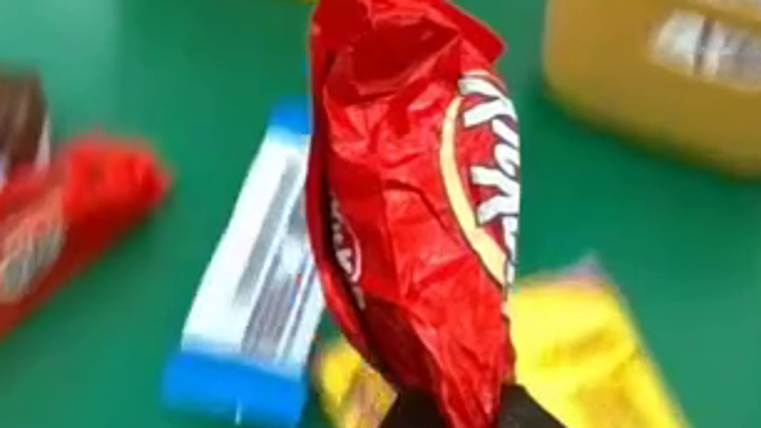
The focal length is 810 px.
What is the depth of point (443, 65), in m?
0.109
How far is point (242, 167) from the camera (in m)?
0.228
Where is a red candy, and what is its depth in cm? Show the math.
Location: (416, 125)
Endpoints: (313, 230), (516, 237)
Apparent span = sqrt((516 - 313)**2 + (237 - 230)**2) = 203 px
Physical span ~ 2.9 cm
Distance from the camera = focal length * physical span / apparent span = 810 * 2.9 / 203 = 11.6 cm
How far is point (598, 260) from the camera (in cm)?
21.9
